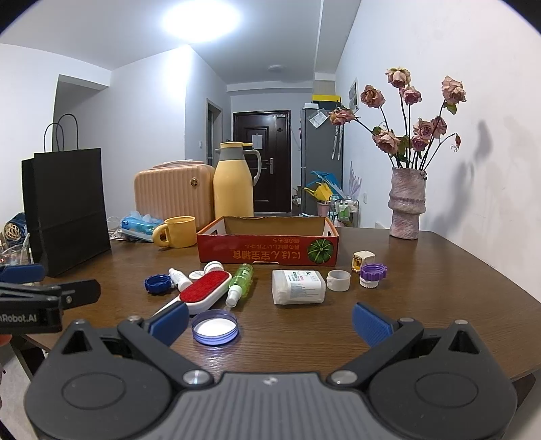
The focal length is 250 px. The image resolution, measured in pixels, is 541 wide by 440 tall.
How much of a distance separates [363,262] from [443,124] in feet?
1.759

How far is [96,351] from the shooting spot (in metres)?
0.058

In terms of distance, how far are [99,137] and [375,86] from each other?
3.640m

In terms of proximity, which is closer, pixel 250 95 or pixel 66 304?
pixel 66 304

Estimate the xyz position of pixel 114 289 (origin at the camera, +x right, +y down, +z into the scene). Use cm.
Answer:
(-32.9, 9.4, 44.9)

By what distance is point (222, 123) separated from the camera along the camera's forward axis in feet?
13.832

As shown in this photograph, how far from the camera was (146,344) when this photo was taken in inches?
2.69

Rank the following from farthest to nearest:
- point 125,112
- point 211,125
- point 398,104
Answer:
point 211,125
point 125,112
point 398,104

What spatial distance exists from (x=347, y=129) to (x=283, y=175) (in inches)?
90.67

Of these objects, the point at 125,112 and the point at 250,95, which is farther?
the point at 250,95

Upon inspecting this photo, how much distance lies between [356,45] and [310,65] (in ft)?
6.006

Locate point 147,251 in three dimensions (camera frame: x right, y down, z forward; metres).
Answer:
(-0.363, 0.021, 0.675)

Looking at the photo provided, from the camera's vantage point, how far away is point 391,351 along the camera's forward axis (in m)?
0.067

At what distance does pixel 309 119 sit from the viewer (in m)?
3.041

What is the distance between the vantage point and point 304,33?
230.4 centimetres

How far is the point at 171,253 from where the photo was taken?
2.185 ft

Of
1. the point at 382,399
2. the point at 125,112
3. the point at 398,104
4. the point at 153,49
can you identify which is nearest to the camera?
the point at 382,399

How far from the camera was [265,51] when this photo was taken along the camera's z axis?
2.868 m

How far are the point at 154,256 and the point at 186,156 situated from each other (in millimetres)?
2662

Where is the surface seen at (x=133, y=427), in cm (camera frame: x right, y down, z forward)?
(-2.8, 3.7, 3.5)

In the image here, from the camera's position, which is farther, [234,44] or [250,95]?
[250,95]

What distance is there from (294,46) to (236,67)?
119.2cm

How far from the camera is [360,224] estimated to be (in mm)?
2272
